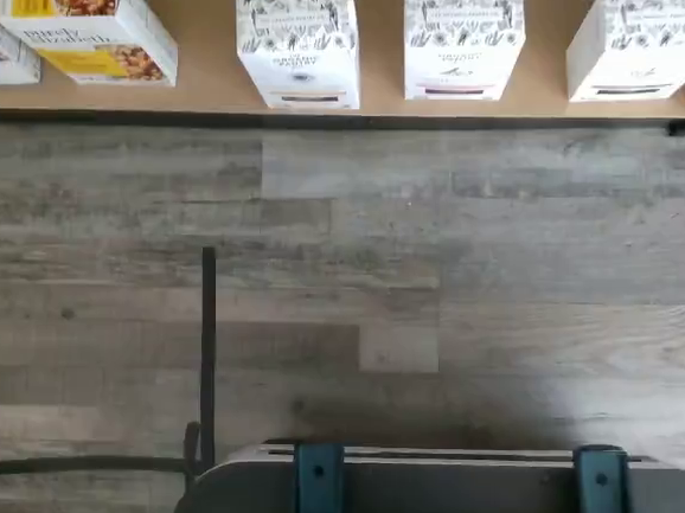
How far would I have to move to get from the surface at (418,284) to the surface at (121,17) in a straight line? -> My estimate is 484 mm.
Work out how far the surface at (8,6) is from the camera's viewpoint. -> Close to 753 mm.
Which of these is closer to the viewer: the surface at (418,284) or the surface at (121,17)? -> The surface at (121,17) is closer to the camera.
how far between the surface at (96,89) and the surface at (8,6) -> It's about 203 mm.
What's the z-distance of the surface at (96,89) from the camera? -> 951 mm or so.
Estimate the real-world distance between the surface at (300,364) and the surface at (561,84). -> I'd say 495 mm.
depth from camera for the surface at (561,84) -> It's 908 mm away.
